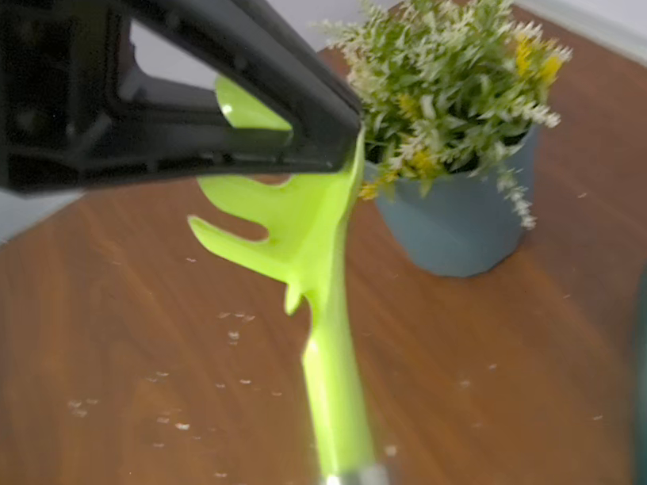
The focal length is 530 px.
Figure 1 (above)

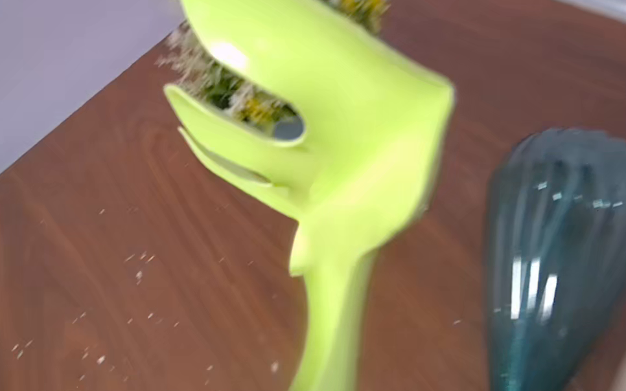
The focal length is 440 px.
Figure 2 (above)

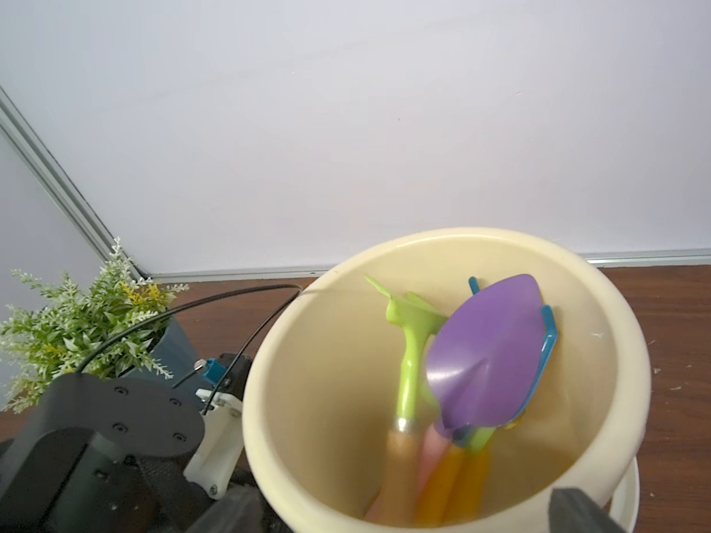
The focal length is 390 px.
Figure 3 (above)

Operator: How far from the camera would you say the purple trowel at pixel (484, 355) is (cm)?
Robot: About 25.7 cm.
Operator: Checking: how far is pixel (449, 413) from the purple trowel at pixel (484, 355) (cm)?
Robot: About 4.6 cm.
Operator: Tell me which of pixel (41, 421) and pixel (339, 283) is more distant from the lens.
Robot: Pixel (339, 283).
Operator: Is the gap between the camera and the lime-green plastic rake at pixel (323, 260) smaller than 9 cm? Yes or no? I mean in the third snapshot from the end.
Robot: No.
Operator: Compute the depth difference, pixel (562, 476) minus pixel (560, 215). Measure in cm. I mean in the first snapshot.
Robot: About -12.5 cm.
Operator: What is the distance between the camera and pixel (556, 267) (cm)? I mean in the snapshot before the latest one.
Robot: About 24.8 cm.
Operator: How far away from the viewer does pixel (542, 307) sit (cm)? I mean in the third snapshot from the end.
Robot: About 39.8 cm.
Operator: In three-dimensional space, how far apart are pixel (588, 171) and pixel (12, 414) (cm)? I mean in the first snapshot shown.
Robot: About 54.4 cm.
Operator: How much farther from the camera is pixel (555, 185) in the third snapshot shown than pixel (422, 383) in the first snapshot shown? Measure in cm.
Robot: 7.9 cm.
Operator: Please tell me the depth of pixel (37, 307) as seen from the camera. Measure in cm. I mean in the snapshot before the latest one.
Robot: About 42.2 cm.
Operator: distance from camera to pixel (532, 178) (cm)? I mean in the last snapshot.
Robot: About 47.3 cm.
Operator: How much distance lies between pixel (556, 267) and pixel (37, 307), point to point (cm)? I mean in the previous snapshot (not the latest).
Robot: About 45.2 cm.
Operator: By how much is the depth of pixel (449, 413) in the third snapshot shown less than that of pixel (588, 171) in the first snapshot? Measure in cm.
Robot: 20.6 cm.
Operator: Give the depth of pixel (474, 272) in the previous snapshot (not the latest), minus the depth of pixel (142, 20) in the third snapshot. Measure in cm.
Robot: -19.8 cm.
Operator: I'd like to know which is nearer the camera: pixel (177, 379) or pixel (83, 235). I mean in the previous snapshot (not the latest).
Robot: Pixel (177, 379).
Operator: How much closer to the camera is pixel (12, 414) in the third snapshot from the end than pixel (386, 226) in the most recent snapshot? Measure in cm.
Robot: 9.3 cm.
